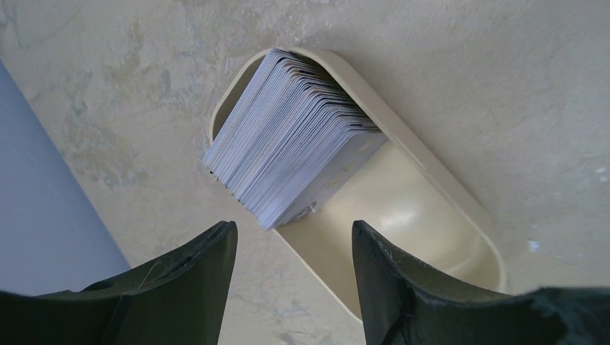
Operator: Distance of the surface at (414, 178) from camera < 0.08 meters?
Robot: no
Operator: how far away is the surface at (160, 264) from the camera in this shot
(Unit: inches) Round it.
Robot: Estimated at 3 inches.
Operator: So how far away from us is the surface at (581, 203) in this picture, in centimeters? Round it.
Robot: Roughly 17 centimeters from the viewpoint.
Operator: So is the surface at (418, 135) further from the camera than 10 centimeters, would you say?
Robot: yes
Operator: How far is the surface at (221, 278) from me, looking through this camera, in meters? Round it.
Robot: 0.12 meters, roughly.
